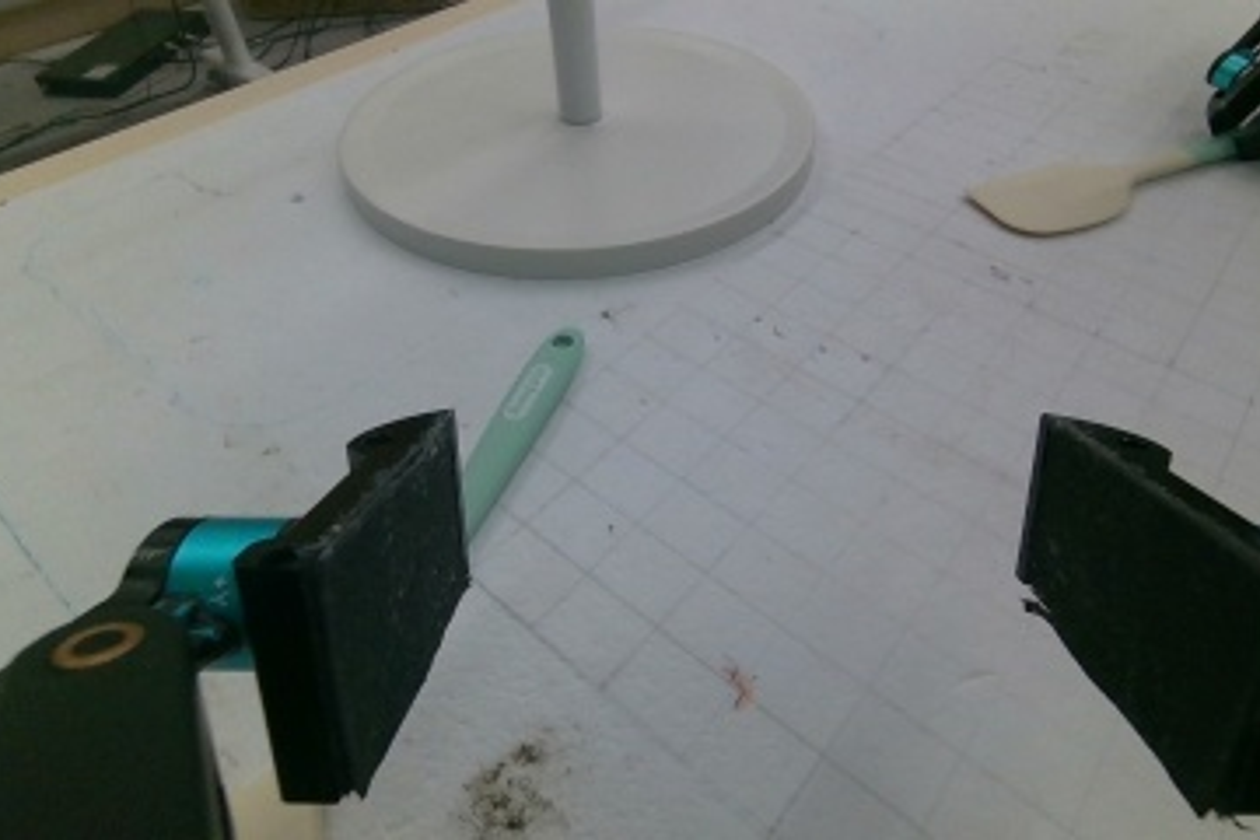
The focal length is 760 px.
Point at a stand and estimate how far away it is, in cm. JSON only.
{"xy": [582, 148], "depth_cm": 32.1}
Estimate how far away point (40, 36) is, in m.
1.819
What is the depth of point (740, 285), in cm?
27.6
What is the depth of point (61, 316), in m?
0.265
